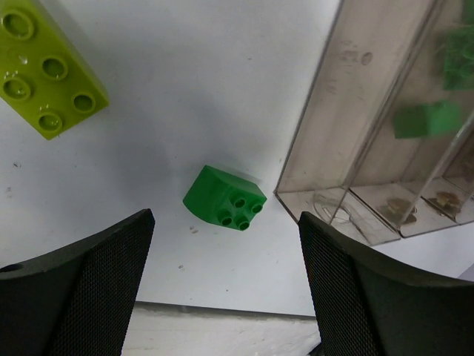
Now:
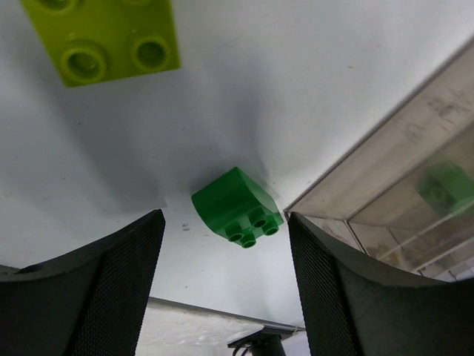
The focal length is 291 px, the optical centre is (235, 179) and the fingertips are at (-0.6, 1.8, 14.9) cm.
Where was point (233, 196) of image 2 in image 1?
[213, 189]
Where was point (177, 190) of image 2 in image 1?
[169, 198]
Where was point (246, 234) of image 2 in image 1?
[239, 217]
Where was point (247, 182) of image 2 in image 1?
[219, 174]
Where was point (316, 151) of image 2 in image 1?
[268, 132]
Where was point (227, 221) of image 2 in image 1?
[215, 210]
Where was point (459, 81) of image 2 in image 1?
[355, 32]
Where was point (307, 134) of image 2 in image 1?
[250, 121]
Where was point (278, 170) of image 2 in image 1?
[245, 158]
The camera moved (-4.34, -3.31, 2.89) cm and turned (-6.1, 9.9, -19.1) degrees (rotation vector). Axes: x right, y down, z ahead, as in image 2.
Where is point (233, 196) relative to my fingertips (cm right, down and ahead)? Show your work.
Same point in image 1: (213, 189)
Lens distortion: small
Corrected for the turn = (213, 189) rotated by (6.1, -9.9, 19.1) degrees = (165, 142)
Shift in x = 165 − 233 = -68 px
Pixels from centre = 165 − 235 = -70 px
Depth = (focal length × move right − pixels from centre × move ahead) / shift = (291 × (-4.34) − (-70) × 2.89) / (-68) = (-1262.94 − (-202.3)) / (-68) = -1060.64 / (-68) = 15.6 cm
Right of the camera = (x − centre x) × depth / focal length = (233 − 235) × 15.6 / 291 = -0.1 cm
Down from the camera = (y − centre y) × depth / focal length = (196 − 179) × 15.6 / 291 = 0.9 cm
Offset = (right, down, depth) − fingertips = (-0.1, 0.9, 15.6) − (-0.6, 1.8, 14.9) = (0.5, -0.9, 0.7) cm
If I closed now, would that point be between the fingertips? maybe
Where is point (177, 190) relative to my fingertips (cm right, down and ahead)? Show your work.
Same point in image 1: (169, 198)
Lens distortion: small
Corrected for the turn = (169, 198) rotated by (6.1, -9.9, 19.1) degrees = (117, 135)
Shift in x = 117 − 177 = -60 px
Pixels from centre = 117 − 235 = -118 px
Depth = (focal length × move right − pixels from centre × move ahead) / shift = (291 × (-4.34) − (-118) × 2.89) / (-60) = (-1262.94 − (-341.02)) / (-60) = -921.92 / (-60) = 15.4 cm
Right of the camera = (x − centre x) × depth / focal length = (177 − 235) × 15.4 / 291 = -3.1 cm
Down from the camera = (y − centre y) × depth / focal length = (190 − 179) × 15.4 / 291 = 0.6 cm
Offset = (right, down, depth) − fingertips = (-3.1, 0.6, 15.4) − (-0.6, 1.8, 14.9) = (-2.5, -1.2, 0.5) cm
If I closed now, would that point be between the fingertips? maybe
